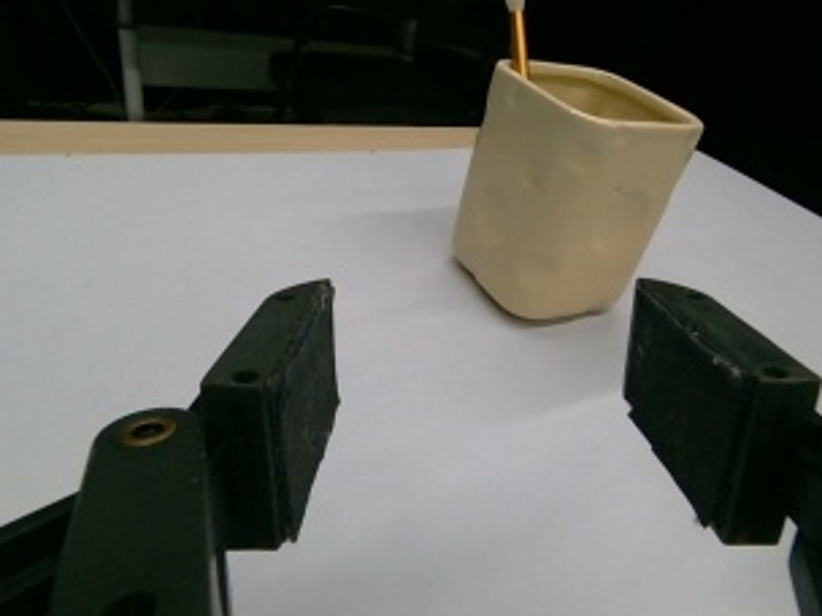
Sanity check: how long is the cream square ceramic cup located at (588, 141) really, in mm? 137 mm.
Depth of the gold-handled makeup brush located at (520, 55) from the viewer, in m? 0.280 m.
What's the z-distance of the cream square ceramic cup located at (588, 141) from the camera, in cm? 24.0 cm.
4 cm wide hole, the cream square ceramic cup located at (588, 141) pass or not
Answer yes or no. No.
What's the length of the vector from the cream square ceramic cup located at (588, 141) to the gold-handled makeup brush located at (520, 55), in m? 0.071 m.
